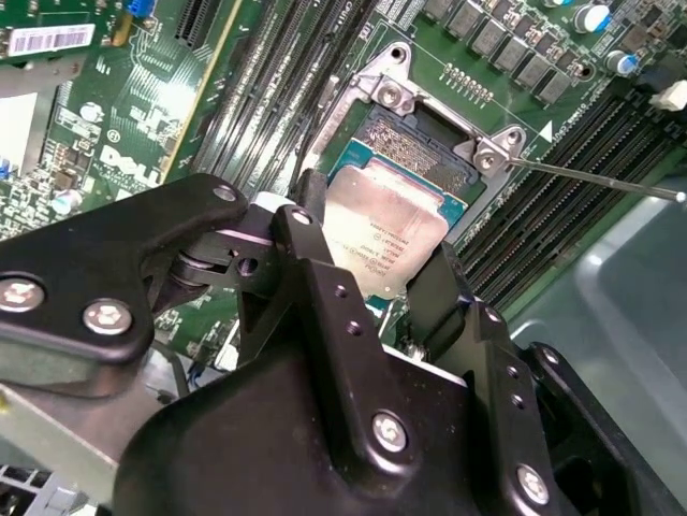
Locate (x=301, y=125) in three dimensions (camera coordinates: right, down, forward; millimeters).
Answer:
(-16, -51, 169)

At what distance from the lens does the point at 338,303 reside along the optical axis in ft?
0.27

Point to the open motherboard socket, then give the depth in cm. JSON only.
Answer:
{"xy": [414, 146], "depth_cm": 17.0}

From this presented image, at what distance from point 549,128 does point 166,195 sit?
0.14 m

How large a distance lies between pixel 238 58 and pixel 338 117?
4.2 centimetres

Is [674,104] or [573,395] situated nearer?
[573,395]

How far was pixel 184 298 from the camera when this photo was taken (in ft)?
0.33

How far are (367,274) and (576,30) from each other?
11.3cm

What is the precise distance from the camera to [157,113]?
0.561 ft

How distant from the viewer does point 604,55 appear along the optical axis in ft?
0.50

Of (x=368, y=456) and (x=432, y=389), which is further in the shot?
(x=432, y=389)

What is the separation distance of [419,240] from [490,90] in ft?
0.22

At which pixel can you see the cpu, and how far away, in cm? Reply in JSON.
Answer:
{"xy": [396, 219], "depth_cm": 14.0}

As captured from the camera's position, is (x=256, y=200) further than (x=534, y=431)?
Yes

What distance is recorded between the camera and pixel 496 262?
0.20 m

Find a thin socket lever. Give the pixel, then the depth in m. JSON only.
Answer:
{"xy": [596, 178], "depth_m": 0.123}

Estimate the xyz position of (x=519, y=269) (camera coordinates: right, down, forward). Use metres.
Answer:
(0.082, 0.007, 0.196)

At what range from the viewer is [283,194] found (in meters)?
0.18

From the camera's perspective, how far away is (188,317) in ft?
0.74

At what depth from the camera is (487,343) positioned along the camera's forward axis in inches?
3.96
